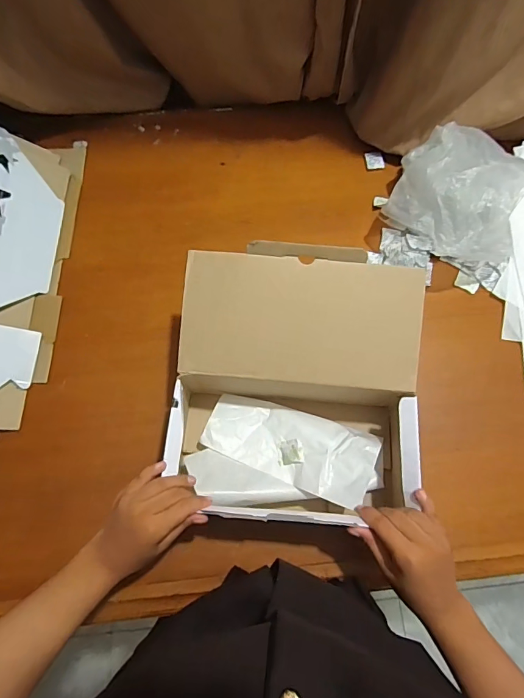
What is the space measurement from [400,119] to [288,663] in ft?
2.23

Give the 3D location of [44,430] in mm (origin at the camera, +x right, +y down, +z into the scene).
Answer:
(-292, 110, 549)

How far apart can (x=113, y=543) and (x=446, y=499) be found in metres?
0.43

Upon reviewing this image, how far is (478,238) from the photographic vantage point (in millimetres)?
545

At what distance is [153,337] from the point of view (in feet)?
1.94

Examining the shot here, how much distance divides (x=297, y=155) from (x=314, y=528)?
60.7 centimetres

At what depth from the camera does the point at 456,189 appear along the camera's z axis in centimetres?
53.1

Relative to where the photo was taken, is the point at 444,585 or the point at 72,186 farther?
the point at 72,186

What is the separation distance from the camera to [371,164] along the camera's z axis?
0.68 m

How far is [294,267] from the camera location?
475 millimetres

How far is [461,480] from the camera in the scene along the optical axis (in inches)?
22.29

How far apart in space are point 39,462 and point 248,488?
0.914 feet

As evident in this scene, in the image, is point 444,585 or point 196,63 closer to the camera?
point 444,585

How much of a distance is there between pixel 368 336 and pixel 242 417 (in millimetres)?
191

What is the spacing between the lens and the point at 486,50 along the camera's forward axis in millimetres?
522

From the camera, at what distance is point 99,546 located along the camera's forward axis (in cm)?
41.9

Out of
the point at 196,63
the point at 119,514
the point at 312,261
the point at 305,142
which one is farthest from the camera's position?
the point at 305,142

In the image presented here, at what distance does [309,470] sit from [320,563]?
0.383 feet

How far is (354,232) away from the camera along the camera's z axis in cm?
65.0

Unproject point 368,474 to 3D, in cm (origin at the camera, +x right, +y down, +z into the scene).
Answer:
(12.5, 14.8, 48.1)

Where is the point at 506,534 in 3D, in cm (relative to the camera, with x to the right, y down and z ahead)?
(31.1, 23.7, 52.2)

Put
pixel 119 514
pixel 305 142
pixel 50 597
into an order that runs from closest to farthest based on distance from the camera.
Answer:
pixel 50 597 → pixel 119 514 → pixel 305 142

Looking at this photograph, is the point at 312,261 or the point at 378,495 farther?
the point at 378,495
